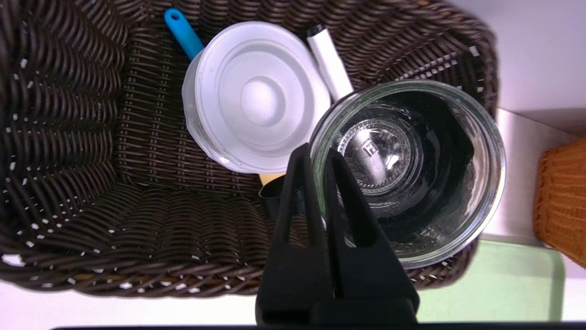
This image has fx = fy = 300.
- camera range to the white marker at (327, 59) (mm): 227
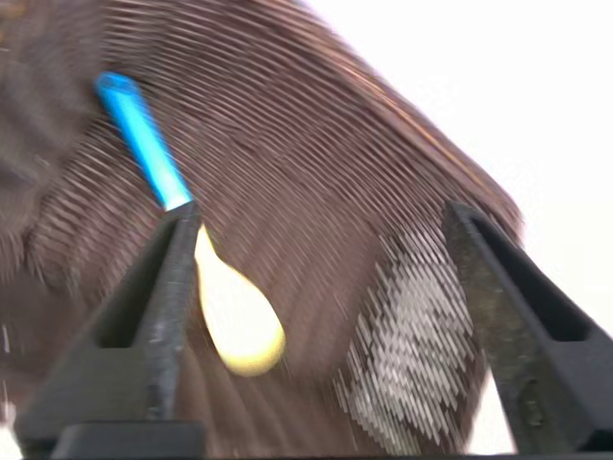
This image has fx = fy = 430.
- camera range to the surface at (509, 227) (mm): 281
